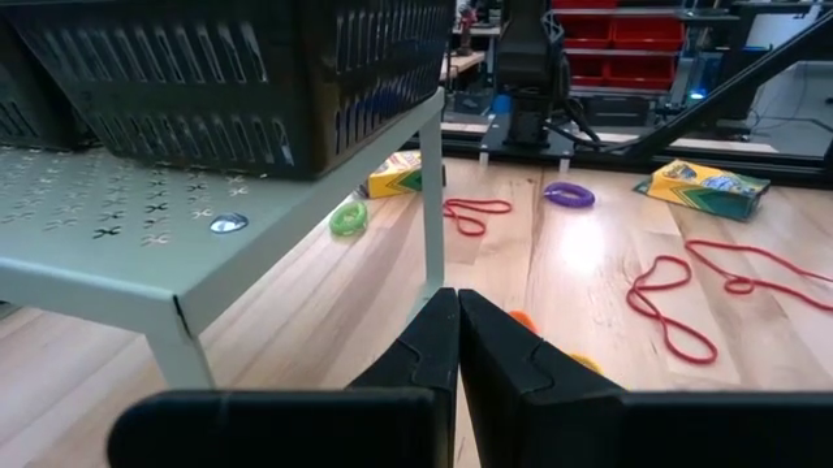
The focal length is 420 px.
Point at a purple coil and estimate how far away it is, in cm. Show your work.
Location: (565, 194)
Edge pixels: (546, 189), (594, 201)
Apparent span = sqrt((594 - 546)**2 + (201 - 189)**2) = 49 px
Real span ~ 5.5 cm
Distance = focal length * real span / apparent span = 420 * 5.5 / 49 = 47.1 cm
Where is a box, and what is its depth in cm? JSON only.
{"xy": [719, 193], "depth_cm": 43.4}
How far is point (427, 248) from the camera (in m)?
0.329
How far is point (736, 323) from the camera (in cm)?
29.5
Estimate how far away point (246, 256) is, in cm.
10.4
